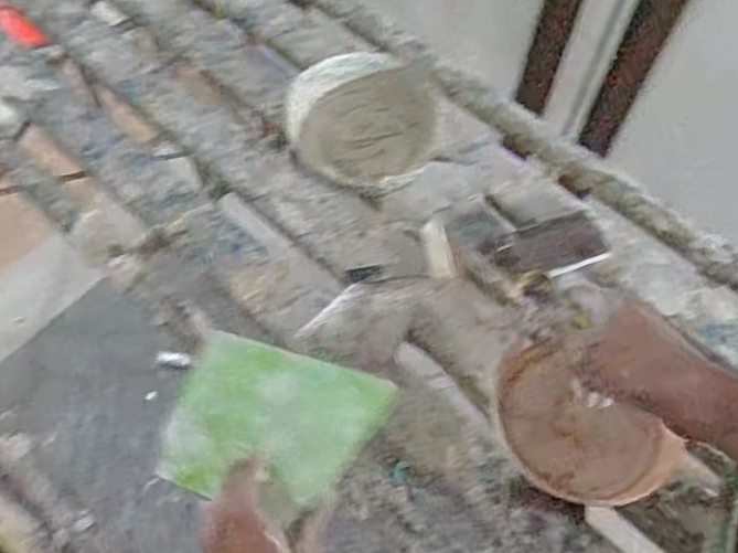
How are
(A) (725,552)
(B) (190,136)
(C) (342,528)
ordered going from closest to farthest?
1. (A) (725,552)
2. (C) (342,528)
3. (B) (190,136)

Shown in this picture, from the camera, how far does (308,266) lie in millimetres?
747

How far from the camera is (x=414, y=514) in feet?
2.035

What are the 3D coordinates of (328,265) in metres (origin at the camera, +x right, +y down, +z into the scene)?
(-0.045, -0.012, 0.750)

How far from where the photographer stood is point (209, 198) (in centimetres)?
75.1

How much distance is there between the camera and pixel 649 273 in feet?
2.446

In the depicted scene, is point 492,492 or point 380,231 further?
point 380,231

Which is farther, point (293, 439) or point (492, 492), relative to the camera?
point (492, 492)

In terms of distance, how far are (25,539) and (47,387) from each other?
0.363m

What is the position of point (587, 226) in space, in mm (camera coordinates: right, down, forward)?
(241, -55, 753)

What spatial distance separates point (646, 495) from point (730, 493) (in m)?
0.161

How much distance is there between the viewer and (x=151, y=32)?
869 millimetres

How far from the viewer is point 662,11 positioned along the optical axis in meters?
1.348

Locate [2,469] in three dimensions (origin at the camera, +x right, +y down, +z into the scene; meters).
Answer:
(-0.341, 0.180, 0.638)

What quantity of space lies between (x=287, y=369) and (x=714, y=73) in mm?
1112

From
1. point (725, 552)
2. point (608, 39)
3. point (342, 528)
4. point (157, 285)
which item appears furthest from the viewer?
point (608, 39)

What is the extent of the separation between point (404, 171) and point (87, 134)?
1.219 feet

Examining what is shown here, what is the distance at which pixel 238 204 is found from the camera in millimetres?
768

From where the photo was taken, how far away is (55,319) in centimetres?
74.3

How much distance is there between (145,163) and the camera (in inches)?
30.61

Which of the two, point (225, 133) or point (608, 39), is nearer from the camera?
point (225, 133)

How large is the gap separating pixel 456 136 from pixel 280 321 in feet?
1.013

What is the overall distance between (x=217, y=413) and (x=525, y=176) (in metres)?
0.451
